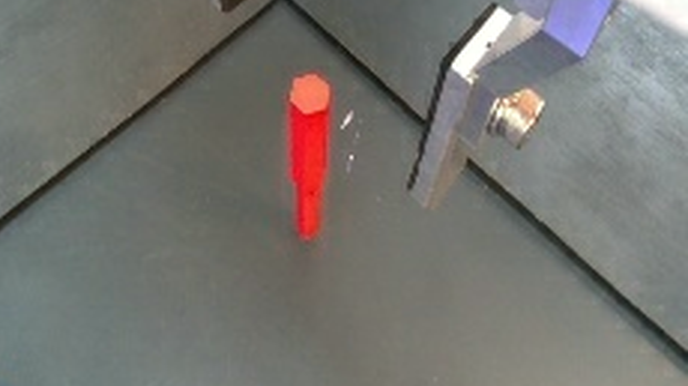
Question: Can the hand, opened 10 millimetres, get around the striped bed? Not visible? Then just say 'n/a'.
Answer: n/a

